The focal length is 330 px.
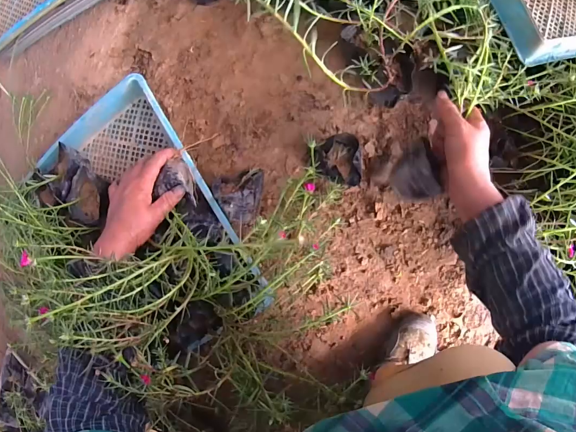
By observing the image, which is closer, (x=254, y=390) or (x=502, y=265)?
(x=502, y=265)

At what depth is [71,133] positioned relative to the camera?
442mm

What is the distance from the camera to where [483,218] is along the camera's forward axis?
30.9 centimetres

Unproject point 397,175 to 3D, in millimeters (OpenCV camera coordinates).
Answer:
(138, -52, 408)

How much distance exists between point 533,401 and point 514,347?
0.161 metres

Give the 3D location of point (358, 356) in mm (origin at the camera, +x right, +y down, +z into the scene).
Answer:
(122, 254, 555)

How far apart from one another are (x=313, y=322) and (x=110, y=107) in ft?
1.624

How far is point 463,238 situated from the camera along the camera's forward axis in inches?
13.35

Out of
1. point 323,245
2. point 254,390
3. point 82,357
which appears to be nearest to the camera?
point 82,357

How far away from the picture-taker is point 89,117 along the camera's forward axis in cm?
44.6

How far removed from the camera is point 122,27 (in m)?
0.483

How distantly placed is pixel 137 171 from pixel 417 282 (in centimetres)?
47.8

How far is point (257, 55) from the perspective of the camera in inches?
19.46

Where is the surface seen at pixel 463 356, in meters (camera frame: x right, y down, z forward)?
(0.141, 0.116, 0.229)

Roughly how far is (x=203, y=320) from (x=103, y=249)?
0.684 feet

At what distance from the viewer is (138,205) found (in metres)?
0.399

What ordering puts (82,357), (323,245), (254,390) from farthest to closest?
(323,245) > (254,390) > (82,357)

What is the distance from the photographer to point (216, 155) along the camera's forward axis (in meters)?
0.518

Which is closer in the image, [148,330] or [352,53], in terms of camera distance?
[148,330]

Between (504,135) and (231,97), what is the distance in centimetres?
45.7

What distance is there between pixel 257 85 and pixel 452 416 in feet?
1.642

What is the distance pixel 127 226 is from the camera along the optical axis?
0.384 metres
